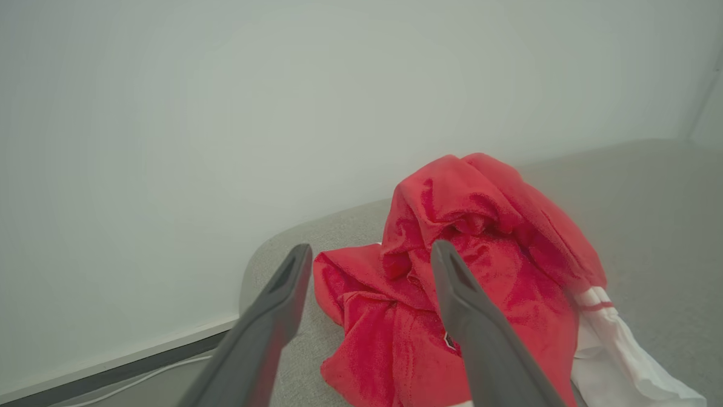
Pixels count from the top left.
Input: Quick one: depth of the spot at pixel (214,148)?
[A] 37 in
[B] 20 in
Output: B
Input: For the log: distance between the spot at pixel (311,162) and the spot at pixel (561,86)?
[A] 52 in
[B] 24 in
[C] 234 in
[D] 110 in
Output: B
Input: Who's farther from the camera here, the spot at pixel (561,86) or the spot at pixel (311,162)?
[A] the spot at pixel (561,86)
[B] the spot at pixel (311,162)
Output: A
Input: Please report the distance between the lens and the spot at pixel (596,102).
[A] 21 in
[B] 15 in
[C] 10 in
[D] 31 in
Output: D
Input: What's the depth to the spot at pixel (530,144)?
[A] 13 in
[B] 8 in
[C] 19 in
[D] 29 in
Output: D
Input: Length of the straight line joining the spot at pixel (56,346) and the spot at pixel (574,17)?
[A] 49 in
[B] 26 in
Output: A
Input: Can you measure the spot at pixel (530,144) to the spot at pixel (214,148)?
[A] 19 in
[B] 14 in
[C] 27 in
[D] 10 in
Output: C
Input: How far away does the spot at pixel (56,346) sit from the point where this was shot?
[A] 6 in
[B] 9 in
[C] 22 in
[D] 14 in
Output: C
